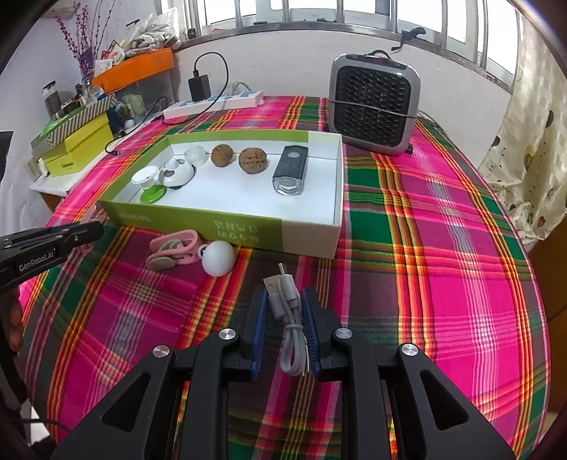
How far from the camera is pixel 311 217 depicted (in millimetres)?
184

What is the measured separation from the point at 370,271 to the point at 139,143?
0.473 metres

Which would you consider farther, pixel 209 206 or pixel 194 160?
pixel 194 160

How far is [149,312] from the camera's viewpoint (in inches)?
5.26

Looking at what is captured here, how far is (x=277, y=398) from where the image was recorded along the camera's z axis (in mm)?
99

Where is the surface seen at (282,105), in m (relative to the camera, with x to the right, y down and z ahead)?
(0.000, -0.291, 0.417)

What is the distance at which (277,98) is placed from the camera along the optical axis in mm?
465

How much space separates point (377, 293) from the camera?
13.8 centimetres

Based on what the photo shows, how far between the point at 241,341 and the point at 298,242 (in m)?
0.087

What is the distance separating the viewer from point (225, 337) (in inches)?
2.97

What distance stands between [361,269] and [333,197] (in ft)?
0.256

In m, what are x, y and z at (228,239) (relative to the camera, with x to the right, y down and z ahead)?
(-0.041, 0.002, 0.164)

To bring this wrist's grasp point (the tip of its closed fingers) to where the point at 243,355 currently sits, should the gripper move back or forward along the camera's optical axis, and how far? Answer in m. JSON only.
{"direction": "back", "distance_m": 0.059}

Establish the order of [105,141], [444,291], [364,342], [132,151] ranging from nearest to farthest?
[364,342] → [444,291] → [132,151] → [105,141]

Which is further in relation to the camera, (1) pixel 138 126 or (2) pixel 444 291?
(1) pixel 138 126

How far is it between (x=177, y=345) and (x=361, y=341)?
0.114 m

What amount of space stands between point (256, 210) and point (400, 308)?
144mm

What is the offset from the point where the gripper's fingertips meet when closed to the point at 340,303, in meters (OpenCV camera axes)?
(0.037, 0.007, 0.007)

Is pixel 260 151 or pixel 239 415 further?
pixel 260 151

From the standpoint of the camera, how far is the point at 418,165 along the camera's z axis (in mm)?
245

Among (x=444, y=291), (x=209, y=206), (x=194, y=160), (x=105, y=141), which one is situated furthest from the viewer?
(x=105, y=141)

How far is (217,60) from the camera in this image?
1.523 feet

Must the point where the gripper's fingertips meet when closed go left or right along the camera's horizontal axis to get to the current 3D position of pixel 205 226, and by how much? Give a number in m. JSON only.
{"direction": "left", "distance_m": 0.058}

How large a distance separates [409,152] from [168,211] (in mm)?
314

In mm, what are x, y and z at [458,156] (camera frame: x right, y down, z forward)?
(321, -148, 281)

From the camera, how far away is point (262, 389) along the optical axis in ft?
0.337

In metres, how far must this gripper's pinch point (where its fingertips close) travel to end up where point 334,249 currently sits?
0.048
